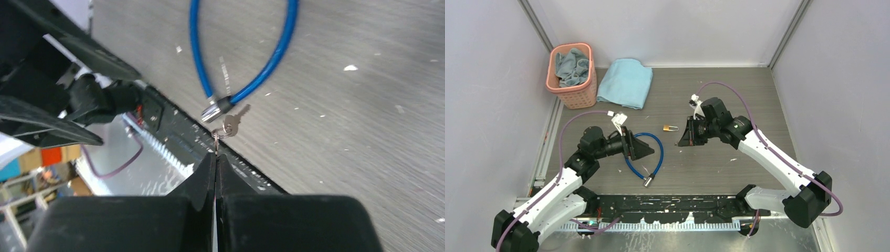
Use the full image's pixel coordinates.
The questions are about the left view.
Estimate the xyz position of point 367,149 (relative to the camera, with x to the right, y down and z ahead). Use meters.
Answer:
(0.171, 0.024, 0.261)

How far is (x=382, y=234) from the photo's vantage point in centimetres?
27.5

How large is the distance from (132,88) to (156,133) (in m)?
0.115

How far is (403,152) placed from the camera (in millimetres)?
240

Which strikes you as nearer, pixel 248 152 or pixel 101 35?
pixel 248 152

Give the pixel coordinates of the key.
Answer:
(233, 120)

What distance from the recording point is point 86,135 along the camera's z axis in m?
0.176

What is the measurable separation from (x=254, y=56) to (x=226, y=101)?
0.247 feet

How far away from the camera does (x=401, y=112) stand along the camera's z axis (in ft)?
0.762

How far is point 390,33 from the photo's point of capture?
22.1cm

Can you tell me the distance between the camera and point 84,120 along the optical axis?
41.6 centimetres

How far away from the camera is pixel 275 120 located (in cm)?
32.3

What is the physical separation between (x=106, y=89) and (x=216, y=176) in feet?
1.449

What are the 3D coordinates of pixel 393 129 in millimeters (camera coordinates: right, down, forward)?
(186, 1, 240)

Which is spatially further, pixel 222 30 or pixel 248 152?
pixel 248 152

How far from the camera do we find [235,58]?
338mm

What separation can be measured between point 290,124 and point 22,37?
0.972ft

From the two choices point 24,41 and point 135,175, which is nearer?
point 24,41
